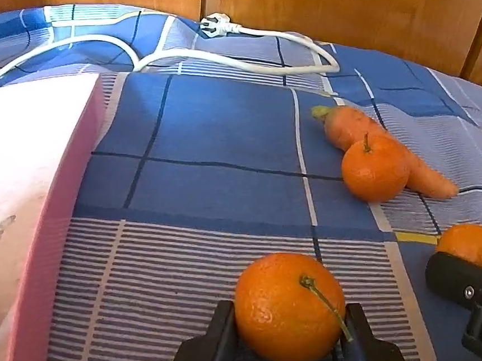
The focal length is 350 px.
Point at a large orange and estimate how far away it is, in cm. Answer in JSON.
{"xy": [283, 319], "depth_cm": 10.1}
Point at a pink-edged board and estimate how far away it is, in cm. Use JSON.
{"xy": [24, 140], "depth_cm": 16.8}
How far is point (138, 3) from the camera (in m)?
0.332
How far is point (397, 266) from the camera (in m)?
0.163
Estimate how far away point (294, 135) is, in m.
0.225
